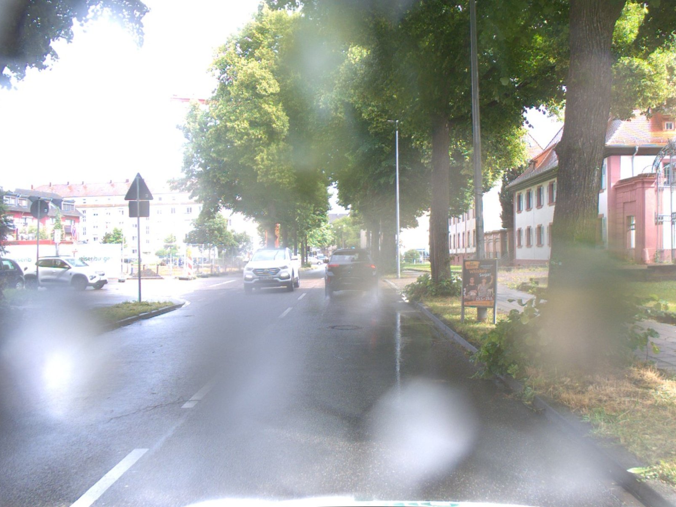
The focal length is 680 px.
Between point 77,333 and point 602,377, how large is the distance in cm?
981

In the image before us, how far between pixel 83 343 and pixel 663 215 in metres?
35.0

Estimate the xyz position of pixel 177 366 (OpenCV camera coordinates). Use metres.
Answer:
(-2.21, 1.47, 9.50)

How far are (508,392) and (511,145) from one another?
18.5 m

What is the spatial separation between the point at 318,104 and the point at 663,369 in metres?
36.9

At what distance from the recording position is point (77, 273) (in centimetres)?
3085

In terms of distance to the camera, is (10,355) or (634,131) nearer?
(10,355)

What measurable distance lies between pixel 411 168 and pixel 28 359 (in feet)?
107

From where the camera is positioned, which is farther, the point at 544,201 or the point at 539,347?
the point at 544,201

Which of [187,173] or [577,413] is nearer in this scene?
[577,413]

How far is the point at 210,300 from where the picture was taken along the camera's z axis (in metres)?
22.9

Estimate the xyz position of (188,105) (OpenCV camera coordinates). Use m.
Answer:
(-9.83, -9.30, 45.34)

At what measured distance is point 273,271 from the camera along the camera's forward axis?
87.0 feet

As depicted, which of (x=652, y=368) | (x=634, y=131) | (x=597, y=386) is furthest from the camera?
(x=634, y=131)

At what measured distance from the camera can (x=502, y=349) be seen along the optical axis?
796 cm

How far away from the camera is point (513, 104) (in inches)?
705

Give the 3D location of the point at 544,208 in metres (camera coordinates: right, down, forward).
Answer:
(15.92, -3.33, 51.89)

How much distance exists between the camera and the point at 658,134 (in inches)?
1520

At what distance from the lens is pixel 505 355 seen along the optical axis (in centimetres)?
780

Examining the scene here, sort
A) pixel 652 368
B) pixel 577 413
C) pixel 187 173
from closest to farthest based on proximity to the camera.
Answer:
pixel 577 413 < pixel 652 368 < pixel 187 173

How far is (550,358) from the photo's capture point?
25.1 feet

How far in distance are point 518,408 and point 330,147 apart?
47.2m

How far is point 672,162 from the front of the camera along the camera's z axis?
107ft
